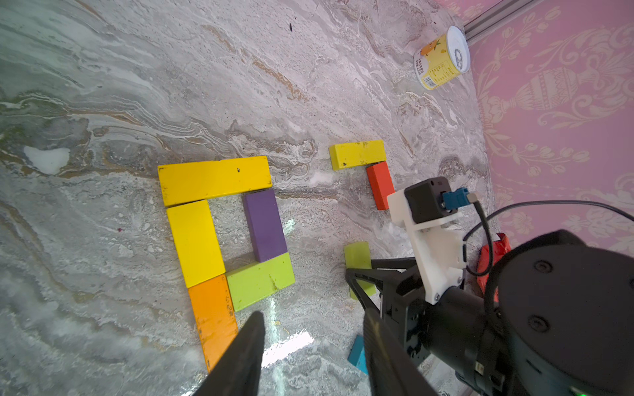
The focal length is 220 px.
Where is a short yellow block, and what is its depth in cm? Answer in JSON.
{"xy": [362, 153], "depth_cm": 29.1}
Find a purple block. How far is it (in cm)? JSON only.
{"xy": [267, 240], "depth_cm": 21.0}
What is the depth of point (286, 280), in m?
0.22
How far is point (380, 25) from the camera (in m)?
0.37
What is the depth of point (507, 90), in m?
0.55
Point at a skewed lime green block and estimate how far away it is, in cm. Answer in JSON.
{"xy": [258, 279], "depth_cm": 20.2}
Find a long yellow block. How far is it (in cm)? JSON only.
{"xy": [192, 182], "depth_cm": 18.2}
